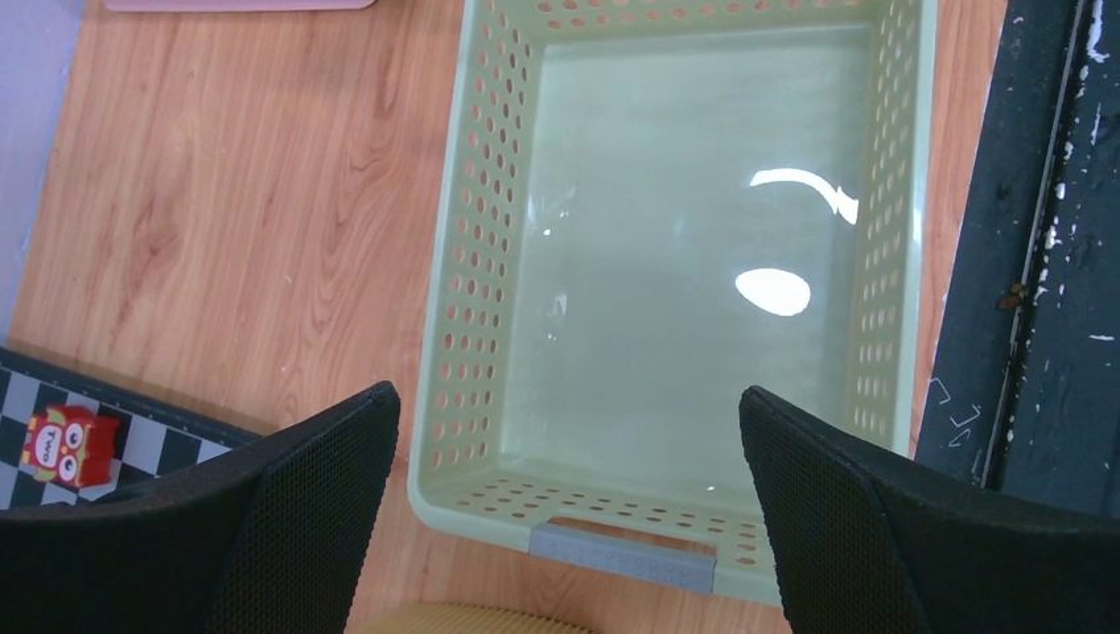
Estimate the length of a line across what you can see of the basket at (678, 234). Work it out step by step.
Actual size ≈ 20.6 cm
Edges: (435, 265), (916, 307)
Size in the image = √((916 - 435)² + (307 - 265)²) = 483 px
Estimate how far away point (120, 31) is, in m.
0.486
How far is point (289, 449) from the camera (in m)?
0.096
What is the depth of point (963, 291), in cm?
29.2
